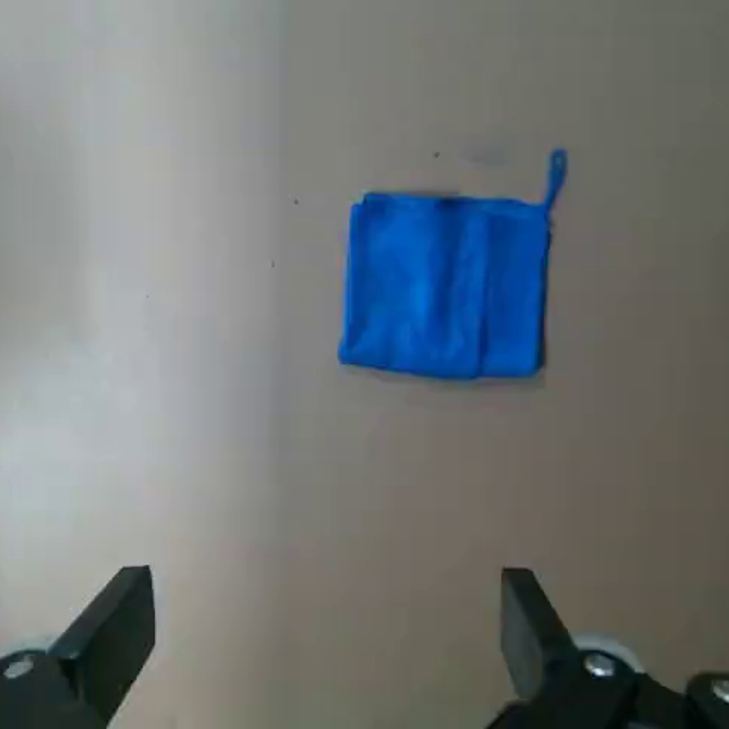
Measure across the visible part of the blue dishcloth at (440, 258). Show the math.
True span ≈ 16.8 cm
Opposite edges: (347, 250), (546, 268)
Span in the image = √((546 - 347)² + (268 - 250)²) = 200 px
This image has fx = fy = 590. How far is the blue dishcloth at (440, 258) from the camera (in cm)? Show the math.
Depth = focal length · true span / span in the image = 590 · 16.8 / 200 = 49.6 cm
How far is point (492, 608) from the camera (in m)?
0.558
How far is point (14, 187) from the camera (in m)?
0.503
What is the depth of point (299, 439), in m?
0.536
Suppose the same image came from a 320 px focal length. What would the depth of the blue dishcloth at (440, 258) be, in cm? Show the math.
Depth = focal length · true span / span in the image = 320 · 16.8 / 200 = 26.9 cm
